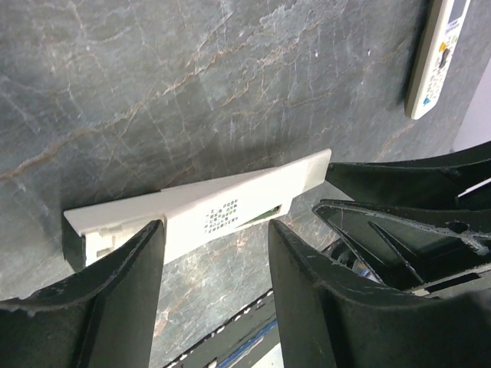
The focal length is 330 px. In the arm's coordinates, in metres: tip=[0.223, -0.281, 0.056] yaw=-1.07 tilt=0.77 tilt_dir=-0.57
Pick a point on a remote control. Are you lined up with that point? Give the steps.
Remote control: at (419, 93)
Spot straight below the gripper: (187, 206)
Offset right in the picture ≈ 0.281 m
Offset up in the picture ≈ 0.003 m
Picture right, in the arm's axes = (cos(yaw), sin(yaw)) = (cos(-1.07), sin(-1.07)) = (0.480, -0.877)
Picture up, in the arm's axes = (-sin(yaw), cos(yaw)) = (0.877, 0.480)
Move = offset right · picture right + offset up · picture up = 0.281 · (0.480, -0.877) + 0.003 · (0.877, 0.480) = (0.138, -0.245) m
New position = tip + move = (0.223, -0.281) + (0.138, -0.245) = (0.361, -0.526) m
Length of the move = √(0.138² + (-0.245)²) = 0.281 m
Lined up (within 0.02 m)? 0.281 ≥ 0.02, so no
